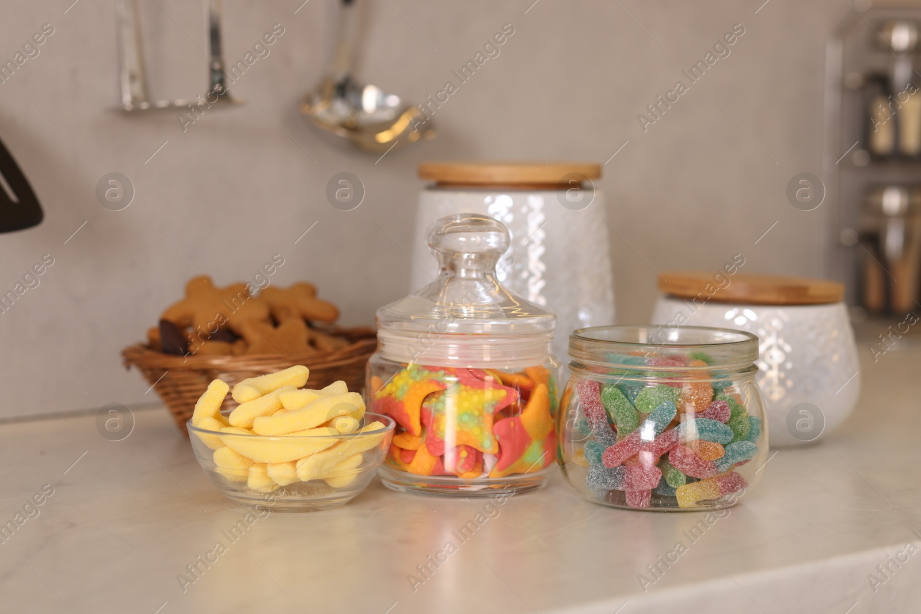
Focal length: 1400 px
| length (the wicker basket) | 0.149 m |
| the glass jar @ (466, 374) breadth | 0.102 m |
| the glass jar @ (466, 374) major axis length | 0.153 m |
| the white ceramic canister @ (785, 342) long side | 0.144 m |
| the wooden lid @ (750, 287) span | 0.115 m |
